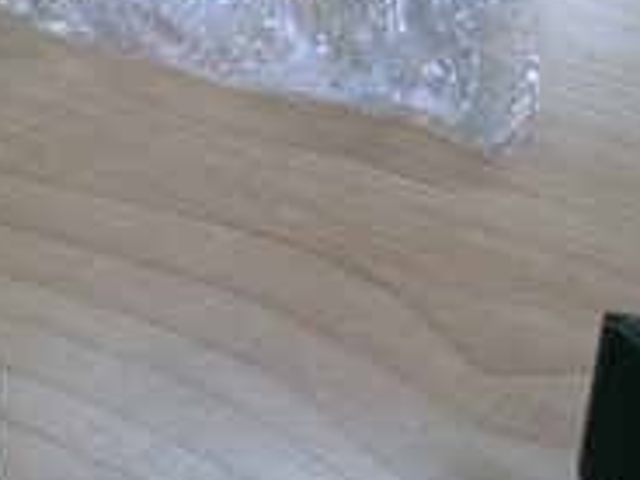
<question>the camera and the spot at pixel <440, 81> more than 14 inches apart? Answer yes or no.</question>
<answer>no</answer>
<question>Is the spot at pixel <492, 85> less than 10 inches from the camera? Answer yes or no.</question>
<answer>yes</answer>
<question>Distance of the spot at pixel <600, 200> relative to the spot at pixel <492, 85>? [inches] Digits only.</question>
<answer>1.2</answer>
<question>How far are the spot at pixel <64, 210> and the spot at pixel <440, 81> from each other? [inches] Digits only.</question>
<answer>3.0</answer>
